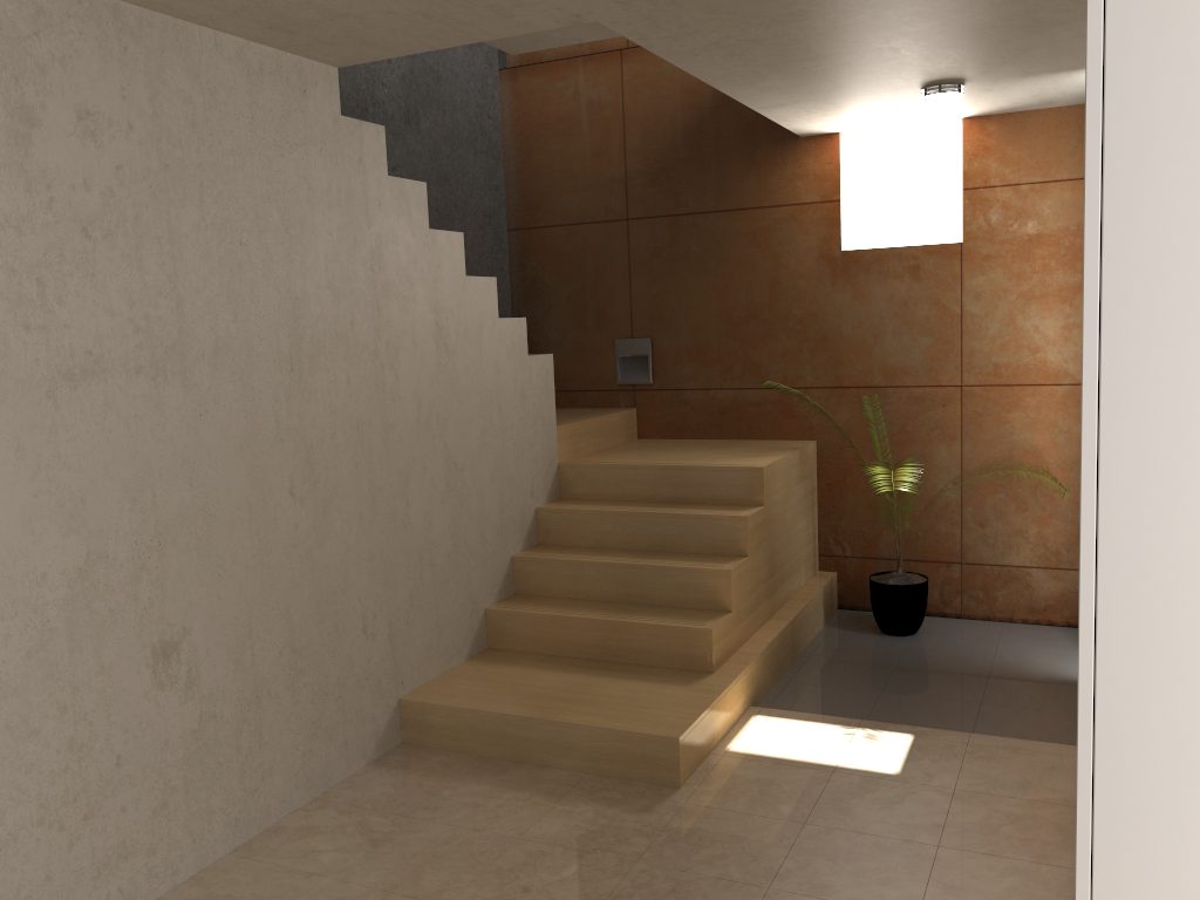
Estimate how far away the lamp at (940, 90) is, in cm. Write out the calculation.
Endpoints: (921, 90), (964, 88)
Real span ≈ 18.3 cm
Span in pixels = √((964 − 921)² + (90 − 88)²) = 43 px
Focal length ≈ 1040 px
Distance = focal length × real span ÷ span in pixels = 1040 × 18.3 ÷ 43 = 442.6 cm
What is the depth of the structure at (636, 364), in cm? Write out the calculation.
Endpoints: (634, 338), (634, 384)
Real span ≈ 26.7 cm
Span in pixels = 384 − 338 = 46 px
Distance = focal length × real span ÷ span in pixels = 1040 × 26.7 ÷ 46 = 603.7 cm
